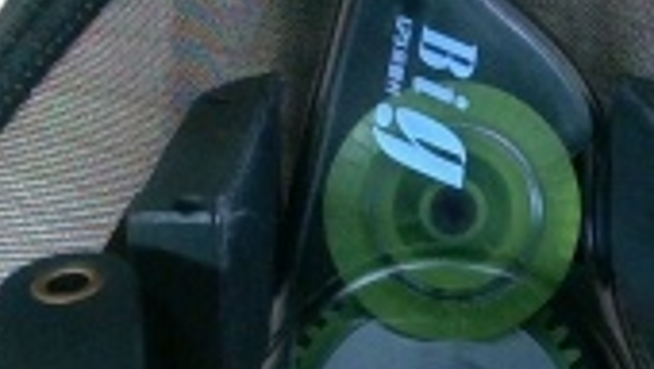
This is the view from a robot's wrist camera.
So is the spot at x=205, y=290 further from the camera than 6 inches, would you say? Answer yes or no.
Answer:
No
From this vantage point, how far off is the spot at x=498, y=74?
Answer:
9 centimeters
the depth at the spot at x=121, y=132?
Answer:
14 centimeters
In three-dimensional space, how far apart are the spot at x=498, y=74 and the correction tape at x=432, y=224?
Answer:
2 centimeters
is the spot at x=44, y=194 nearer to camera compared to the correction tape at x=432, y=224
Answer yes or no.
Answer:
No
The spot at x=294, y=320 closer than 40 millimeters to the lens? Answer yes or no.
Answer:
No
